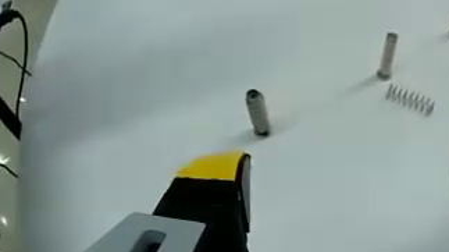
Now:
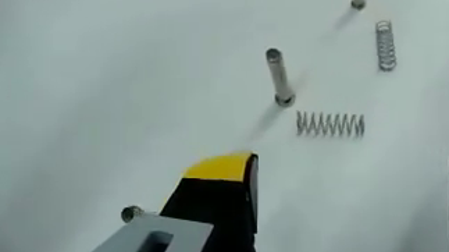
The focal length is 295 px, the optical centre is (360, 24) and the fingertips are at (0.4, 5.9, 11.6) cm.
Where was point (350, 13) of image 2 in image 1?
[447, 36]
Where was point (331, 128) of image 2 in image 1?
[410, 102]
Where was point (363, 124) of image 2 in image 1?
[433, 108]
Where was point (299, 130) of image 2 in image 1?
[388, 96]
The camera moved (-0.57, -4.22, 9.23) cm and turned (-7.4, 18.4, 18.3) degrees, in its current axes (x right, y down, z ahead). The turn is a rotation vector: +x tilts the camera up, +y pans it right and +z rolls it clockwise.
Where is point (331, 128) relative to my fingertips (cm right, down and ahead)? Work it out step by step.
In image 1: (410, 102)
Lens distortion: small
Corrected for the turn = (410, 102) rotated by (7.4, -18.4, -18.3) degrees = (331, 58)
Disparity in y = 58 − 128 = -70 px
Pixels from centre = 58 − 24 = 34 px
Depth = (focal length × move down − pixels from centre × move ahead) / disparity = (295 × (-4.22) − 34 × 9.23) / (-70) = (-1244.9 − 313.82) / (-70) = -1558.72 / (-70) = 22.3 cm
Right of the camera ≈ -2.3 cm
Down from the camera ≈ 8.3 cm
Offset = (right, down, depth) − fingertips = (-2.3, 8.3, 22.3) − (0.4, 5.9, 11.6) = (-2.7, 2.4, 10.7) cm
Between the fingers? no
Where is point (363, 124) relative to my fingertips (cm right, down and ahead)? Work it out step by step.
In image 1: (433, 108)
Lens distortion: small
Corrected for the turn = (433, 108) rotated by (7.4, -18.4, -18.3) degrees = (353, 55)
Disparity in y = 55 − 124 = -69 px
Pixels from centre = 55 − 24 = 31 px
Depth = (focal length × move down − pixels from centre × move ahead) / disparity = (295 × (-4.22) − 31 × 9.23) / (-69) = (-1244.9 − 286.13) / (-69) = -1531.03 / (-69) = 22.2 cm
Right of the camera ≈ 0.3 cm
Down from the camera ≈ 7.9 cm
Offset = (right, down, depth) − fingertips = (0.3, 7.9, 22.2) − (0.4, 5.9, 11.6) = (-0.1, 2.0, 10.6) cm
Between the fingers? no
